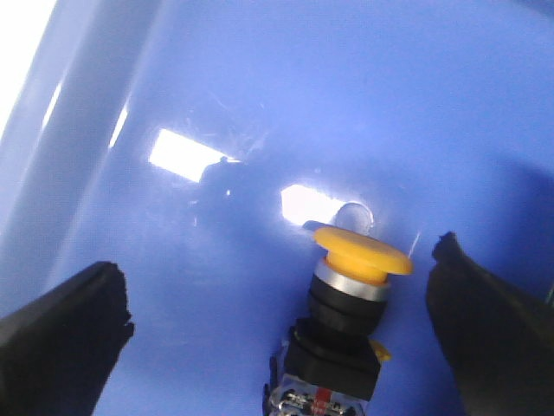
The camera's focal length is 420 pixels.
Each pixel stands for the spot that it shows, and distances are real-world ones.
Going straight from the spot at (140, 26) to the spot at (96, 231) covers 0.085m.
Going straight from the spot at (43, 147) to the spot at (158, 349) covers 0.093m.
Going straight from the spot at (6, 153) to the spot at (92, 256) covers 0.052m.
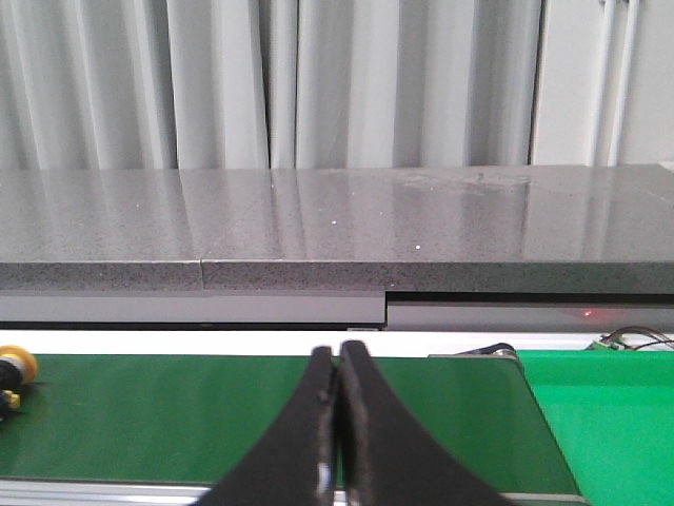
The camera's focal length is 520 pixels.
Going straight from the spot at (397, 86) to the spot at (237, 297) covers 0.676m.
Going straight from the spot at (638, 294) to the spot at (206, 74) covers 0.953m.
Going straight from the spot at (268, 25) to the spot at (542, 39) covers 0.581m.
